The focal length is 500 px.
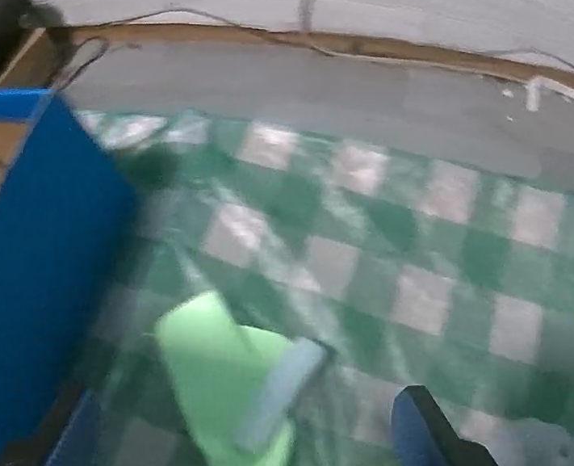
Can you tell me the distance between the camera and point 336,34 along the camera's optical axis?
33.69 inches

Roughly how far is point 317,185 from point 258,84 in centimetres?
61.8

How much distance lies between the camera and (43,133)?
0.228 metres

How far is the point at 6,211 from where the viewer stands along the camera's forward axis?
0.212 meters

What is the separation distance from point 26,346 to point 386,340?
0.198 meters

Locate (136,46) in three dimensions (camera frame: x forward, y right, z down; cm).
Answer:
(96.7, -31.0, -39.8)

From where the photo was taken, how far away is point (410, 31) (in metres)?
0.798

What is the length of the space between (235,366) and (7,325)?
0.123 m

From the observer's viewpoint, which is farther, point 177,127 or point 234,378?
point 177,127

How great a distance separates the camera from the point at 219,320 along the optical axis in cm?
26.7

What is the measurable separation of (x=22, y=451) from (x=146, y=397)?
0.184 m

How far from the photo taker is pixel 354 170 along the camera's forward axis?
0.303 m

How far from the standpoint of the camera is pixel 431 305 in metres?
0.274

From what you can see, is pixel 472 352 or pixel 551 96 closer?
pixel 472 352

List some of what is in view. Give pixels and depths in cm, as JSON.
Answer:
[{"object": "green foam", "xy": [232, 429], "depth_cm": 24.4}, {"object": "checked cloth", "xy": [549, 325], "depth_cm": 25.9}]

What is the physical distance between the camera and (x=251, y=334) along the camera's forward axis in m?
0.271

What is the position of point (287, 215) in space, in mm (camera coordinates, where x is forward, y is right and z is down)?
(300, 0, -11)

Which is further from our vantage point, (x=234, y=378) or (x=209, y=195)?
(x=209, y=195)
